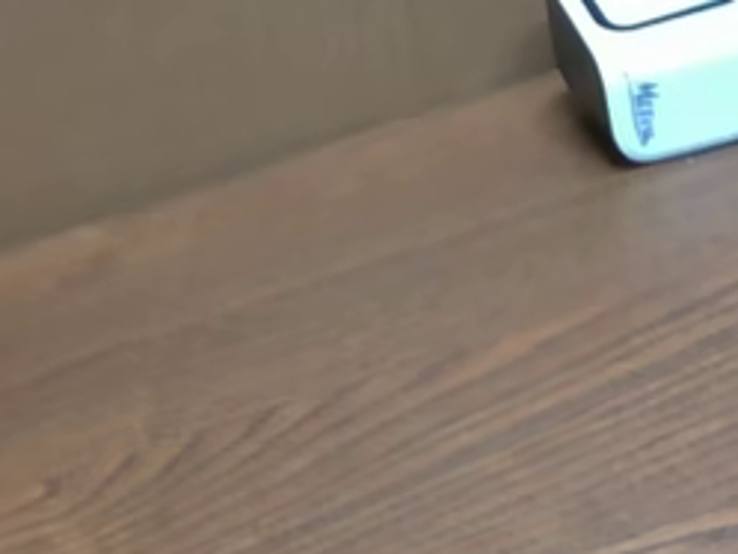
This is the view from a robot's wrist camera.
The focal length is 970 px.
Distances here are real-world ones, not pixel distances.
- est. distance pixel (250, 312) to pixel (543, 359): 15.0 centimetres
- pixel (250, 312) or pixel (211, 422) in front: Pixel (211, 422)
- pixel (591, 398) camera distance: 37.0 centimetres
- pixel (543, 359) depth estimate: 39.4 centimetres
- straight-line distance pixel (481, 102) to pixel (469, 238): 17.0 centimetres
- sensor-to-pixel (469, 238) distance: 48.6 centimetres
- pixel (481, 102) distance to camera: 62.7 centimetres
